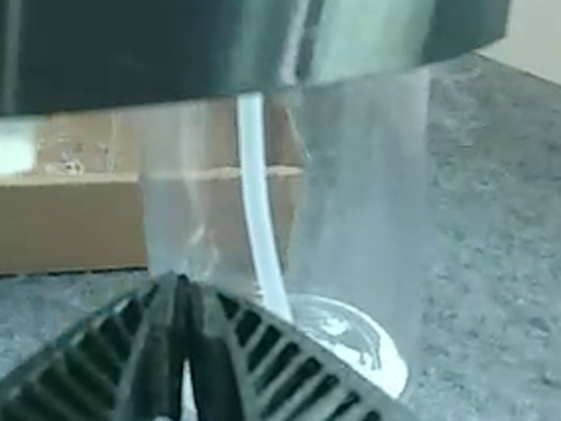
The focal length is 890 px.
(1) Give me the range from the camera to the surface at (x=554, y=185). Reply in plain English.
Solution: The camera's distance to the surface at (x=554, y=185) comes out to 39.2cm.
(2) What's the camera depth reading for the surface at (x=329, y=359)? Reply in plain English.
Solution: The surface at (x=329, y=359) is at a depth of 11.0cm.
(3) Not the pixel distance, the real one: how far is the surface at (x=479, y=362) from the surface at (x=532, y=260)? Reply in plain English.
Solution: The surface at (x=479, y=362) and the surface at (x=532, y=260) are 6.4cm apart.
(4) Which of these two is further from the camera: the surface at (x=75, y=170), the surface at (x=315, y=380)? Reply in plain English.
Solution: Seen from the camera, of the surface at (x=75, y=170) and the surface at (x=315, y=380) the further one is the surface at (x=75, y=170).
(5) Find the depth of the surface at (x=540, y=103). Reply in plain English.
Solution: The picture puts the surface at (x=540, y=103) at a depth of 44.8cm.
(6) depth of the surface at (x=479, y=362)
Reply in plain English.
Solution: The surface at (x=479, y=362) lies at roughly 30.3cm from the camera.
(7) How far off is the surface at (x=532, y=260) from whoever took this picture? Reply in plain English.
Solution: As far as I can tell, the surface at (x=532, y=260) is 35.0cm from the camera.
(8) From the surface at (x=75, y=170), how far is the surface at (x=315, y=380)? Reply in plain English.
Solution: In the real scene, the surface at (x=75, y=170) and the surface at (x=315, y=380) are separated by 25.8cm, point to point.
